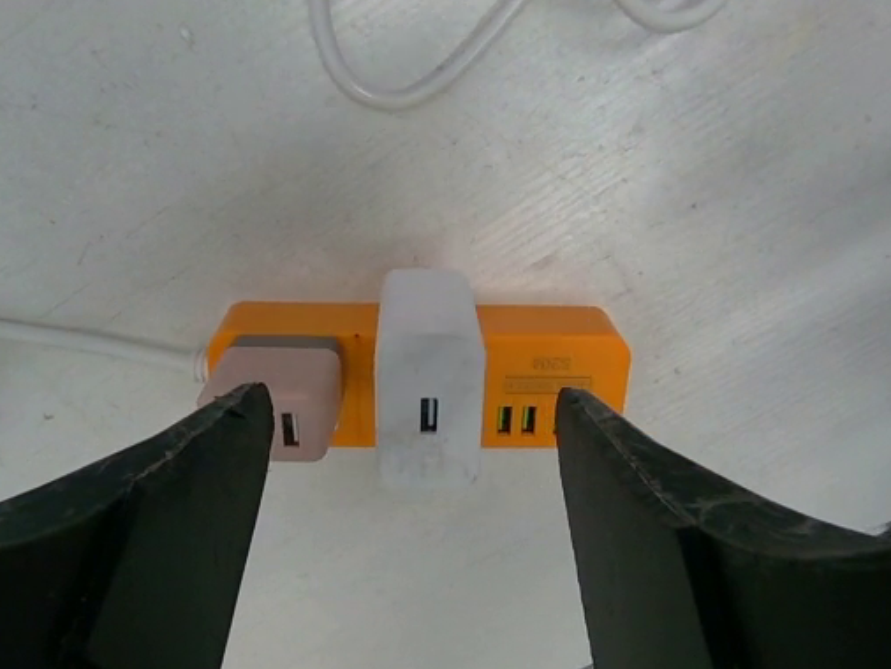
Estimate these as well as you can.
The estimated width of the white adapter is 3.1 centimeters.
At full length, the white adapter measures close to 7.4 centimeters.
